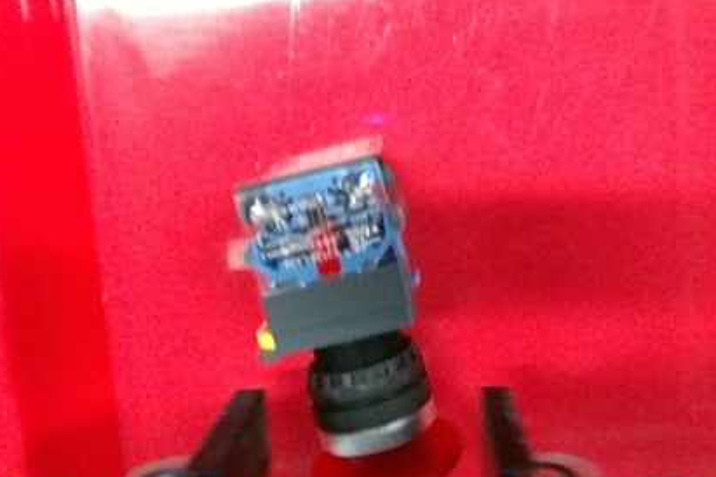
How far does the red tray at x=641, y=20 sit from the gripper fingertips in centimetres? 12.8 cm.
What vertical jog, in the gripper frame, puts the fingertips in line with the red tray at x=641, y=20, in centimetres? Up by 10.7 cm.
